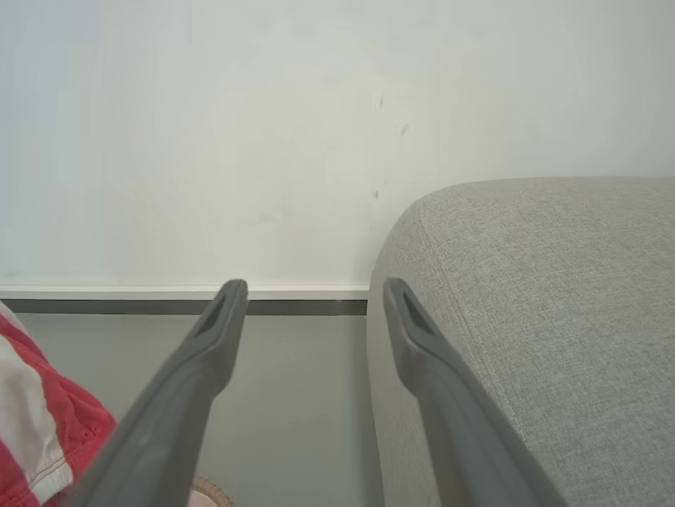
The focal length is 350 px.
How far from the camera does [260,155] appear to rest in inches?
18.98

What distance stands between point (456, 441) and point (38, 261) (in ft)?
2.470

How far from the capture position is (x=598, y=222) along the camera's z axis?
0.258m

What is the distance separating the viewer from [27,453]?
0.516ft

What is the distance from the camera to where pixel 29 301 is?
618 mm

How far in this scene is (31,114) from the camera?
0.447 m

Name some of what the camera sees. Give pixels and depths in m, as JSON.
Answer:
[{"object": "seat", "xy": [579, 316], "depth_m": 0.188}]

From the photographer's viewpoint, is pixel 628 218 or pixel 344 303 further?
pixel 344 303

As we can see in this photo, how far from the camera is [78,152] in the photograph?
0.475m

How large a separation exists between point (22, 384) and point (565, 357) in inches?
11.14

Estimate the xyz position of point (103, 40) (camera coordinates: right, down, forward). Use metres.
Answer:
(-0.281, -0.257, 0.406)

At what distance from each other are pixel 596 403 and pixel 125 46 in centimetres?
55.7

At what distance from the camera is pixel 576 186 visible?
0.322 metres

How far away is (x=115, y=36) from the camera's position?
40.5 centimetres

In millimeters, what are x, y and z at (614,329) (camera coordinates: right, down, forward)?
(146, 40, 176)

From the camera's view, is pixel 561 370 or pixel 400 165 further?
pixel 400 165

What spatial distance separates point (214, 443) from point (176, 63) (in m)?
0.498
